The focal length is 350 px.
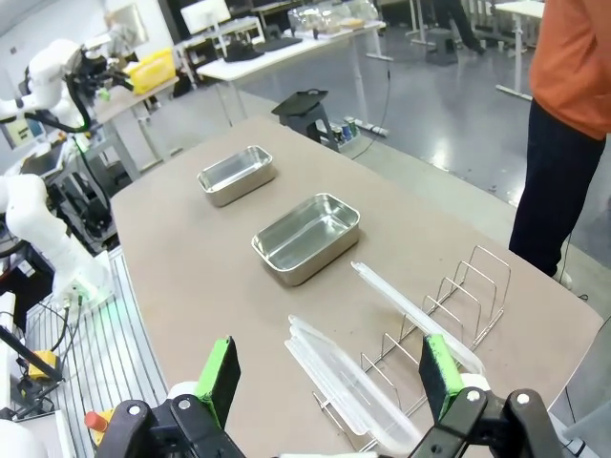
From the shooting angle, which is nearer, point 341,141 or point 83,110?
point 83,110

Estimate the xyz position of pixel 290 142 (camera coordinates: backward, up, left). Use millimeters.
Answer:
(-973, 279, 24)

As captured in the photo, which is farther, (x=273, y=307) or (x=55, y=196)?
(x=55, y=196)

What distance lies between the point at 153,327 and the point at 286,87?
385.0 centimetres

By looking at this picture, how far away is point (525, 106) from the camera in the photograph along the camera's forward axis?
2.116 meters

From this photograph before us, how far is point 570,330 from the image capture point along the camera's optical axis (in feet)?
1.178

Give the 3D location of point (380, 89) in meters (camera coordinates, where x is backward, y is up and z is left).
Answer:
(-3.022, 1.424, -0.769)

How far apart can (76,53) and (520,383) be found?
1.083 meters

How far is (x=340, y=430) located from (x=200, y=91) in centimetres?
580.4

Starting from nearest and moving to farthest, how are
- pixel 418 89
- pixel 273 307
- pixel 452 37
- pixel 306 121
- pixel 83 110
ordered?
pixel 273 307
pixel 83 110
pixel 306 121
pixel 418 89
pixel 452 37

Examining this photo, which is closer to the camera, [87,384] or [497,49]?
[87,384]

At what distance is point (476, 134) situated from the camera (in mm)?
2080

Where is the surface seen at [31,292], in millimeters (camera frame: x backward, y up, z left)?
(-1966, -379, 1932)

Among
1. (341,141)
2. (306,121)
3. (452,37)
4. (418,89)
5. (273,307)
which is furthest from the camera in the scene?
(452,37)

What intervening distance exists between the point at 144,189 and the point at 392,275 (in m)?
0.917

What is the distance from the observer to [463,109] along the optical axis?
2349mm

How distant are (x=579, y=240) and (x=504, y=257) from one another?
4.091 ft

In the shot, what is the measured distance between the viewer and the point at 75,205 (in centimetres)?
276.1

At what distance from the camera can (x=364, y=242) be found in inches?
24.01

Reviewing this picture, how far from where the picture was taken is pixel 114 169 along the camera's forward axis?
3.397 meters

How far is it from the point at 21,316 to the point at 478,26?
17.984 ft

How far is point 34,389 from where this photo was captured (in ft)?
2.218

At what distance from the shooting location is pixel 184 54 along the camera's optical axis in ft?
15.764
